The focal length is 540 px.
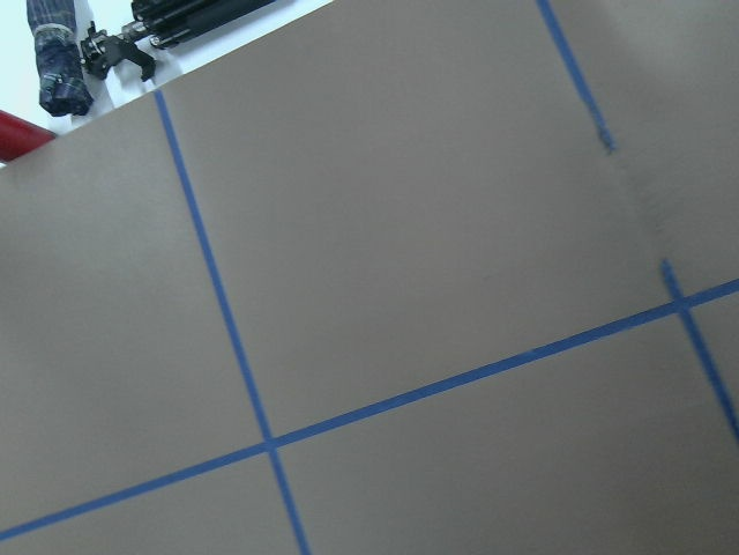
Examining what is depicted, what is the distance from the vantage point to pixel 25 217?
61.7 cm

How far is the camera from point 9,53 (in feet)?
2.47

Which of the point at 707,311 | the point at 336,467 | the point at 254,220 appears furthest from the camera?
the point at 254,220

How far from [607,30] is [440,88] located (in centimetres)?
15.8

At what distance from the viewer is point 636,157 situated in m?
0.48

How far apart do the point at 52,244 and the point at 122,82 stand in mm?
247

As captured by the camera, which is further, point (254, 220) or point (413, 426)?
point (254, 220)

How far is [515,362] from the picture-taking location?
487mm

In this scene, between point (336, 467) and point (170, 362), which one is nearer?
point (336, 467)

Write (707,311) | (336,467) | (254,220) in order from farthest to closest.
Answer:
(254,220) > (336,467) > (707,311)

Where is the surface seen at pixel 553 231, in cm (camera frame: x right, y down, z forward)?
(16.7, -4.4, 48.7)

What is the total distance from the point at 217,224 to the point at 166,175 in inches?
3.28

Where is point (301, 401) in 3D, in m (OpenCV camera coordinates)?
(-0.067, 0.119, 0.529)

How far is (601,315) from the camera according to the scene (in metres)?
0.47

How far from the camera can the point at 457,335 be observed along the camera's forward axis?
0.50 m

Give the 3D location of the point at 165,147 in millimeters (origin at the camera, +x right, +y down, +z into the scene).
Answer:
(-221, -144, 582)

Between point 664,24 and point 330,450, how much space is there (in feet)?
1.63

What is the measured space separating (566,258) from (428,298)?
12.9cm

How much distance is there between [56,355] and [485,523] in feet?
1.59

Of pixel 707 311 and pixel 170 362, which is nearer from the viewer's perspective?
pixel 707 311

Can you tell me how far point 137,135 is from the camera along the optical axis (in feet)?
1.94

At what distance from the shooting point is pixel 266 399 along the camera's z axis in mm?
538

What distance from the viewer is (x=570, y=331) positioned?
0.48 m
